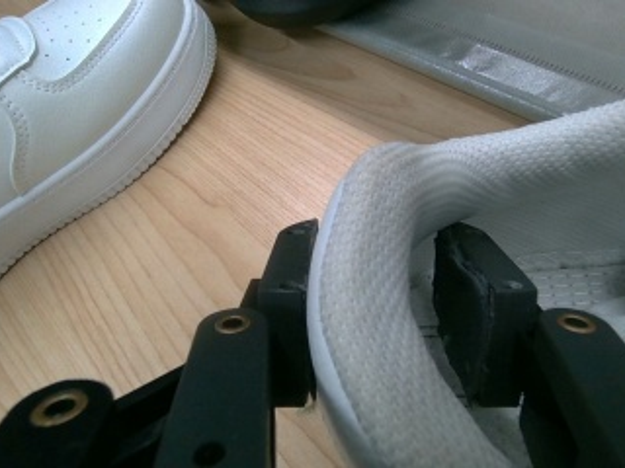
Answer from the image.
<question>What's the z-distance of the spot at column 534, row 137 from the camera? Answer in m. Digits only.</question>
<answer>0.089</answer>
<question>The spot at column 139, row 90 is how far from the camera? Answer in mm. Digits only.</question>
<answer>208</answer>
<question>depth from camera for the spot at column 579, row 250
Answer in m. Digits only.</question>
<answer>0.115</answer>
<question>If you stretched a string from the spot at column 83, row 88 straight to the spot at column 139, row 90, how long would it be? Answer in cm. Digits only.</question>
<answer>2.4</answer>
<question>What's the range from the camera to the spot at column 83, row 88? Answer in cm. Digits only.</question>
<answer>19.4</answer>
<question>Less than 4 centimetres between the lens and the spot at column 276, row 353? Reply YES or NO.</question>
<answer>NO.</answer>
